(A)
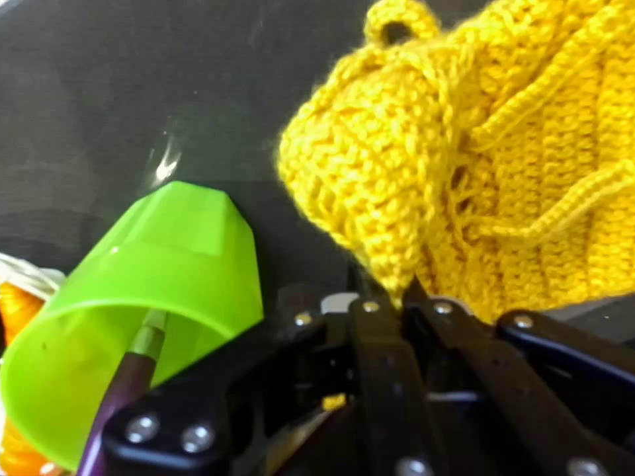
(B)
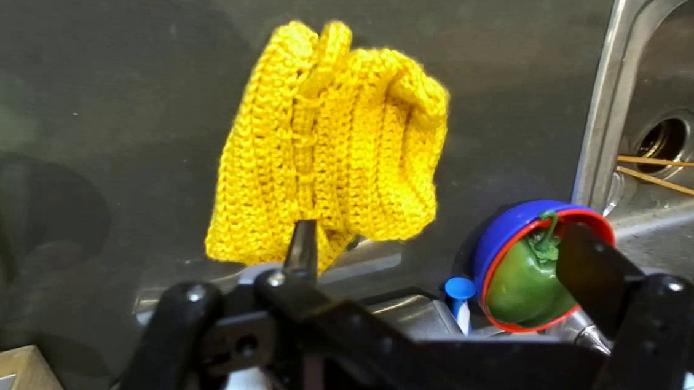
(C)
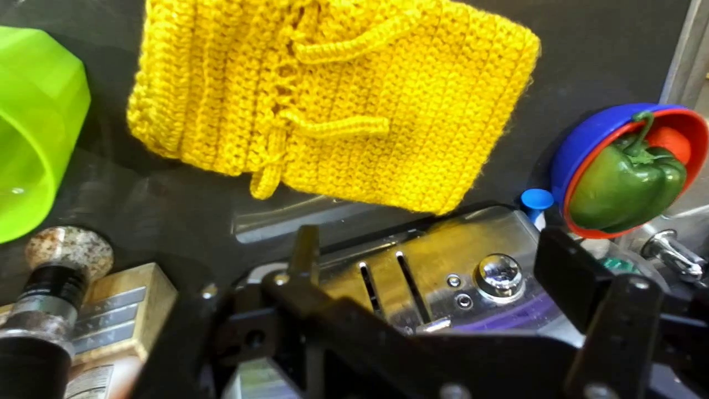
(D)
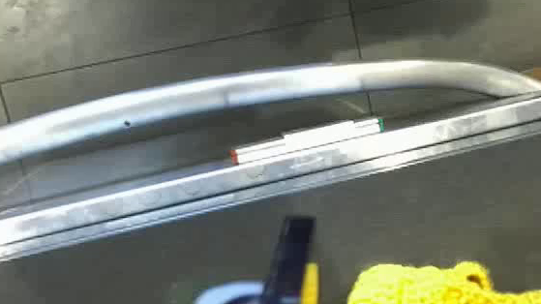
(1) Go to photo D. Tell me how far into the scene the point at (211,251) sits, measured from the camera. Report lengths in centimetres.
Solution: 42.5 centimeters, roughly.
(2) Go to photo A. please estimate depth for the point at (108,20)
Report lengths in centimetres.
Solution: About 20.1 centimeters from the camera.
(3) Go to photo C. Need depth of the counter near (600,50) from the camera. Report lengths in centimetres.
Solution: Its depth is about 34.7 centimeters.
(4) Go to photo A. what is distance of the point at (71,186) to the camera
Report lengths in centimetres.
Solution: Around 23.5 centimeters.
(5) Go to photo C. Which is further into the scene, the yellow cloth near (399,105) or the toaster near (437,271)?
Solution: The toaster is the farther one.
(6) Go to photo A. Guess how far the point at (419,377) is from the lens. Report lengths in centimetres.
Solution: It's about 9.4 centimeters away.
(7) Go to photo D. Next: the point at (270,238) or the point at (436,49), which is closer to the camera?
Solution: The point at (270,238) is closest.
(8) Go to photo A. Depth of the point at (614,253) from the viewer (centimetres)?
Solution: About 17.4 centimeters from the camera.
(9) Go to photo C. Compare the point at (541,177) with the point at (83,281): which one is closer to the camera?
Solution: Closer: the point at (83,281)
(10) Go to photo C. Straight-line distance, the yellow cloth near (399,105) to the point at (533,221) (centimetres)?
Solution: Approximately 21.3 centimeters.
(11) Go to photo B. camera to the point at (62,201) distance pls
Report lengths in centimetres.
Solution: Close to 31.9 centimeters.
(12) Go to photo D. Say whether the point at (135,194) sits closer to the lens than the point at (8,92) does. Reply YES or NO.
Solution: YES
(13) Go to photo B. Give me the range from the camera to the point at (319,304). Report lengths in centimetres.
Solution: It's 10.1 centimeters away.
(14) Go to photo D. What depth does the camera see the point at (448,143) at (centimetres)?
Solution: I'd say 43.9 centimeters.
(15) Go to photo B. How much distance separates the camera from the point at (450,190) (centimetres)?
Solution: Maybe 40.7 centimeters.
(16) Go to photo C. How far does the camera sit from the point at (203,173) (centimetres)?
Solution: Around 32.4 centimeters.
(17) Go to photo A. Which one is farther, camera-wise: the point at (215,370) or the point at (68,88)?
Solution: The point at (68,88) lies farther out.
